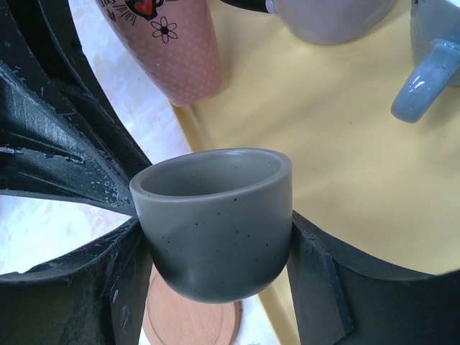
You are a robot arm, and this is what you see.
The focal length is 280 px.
Question: Would pushing the grey cup at (214, 208) toward the blue handle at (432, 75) send it rightward in this image?
Answer: Yes.

Question: Which side of the image, right or left, is nearer to the blue handle?
Answer: Right.

Question: Viewed upside down, would the grey cup at (214, 208) look higher in the photo than the pink cup at (168, 35)?
Answer: Yes.

Question: If the pink cup at (168, 35) were picked up and set down right beside the blue handle, would it have moved mostly toward the camera or away from the camera?
Answer: Toward the camera.

Question: Which of the grey cup at (214, 208) or the blue handle leaves more empty space between itself and the bottom of the image?
Answer: The blue handle.

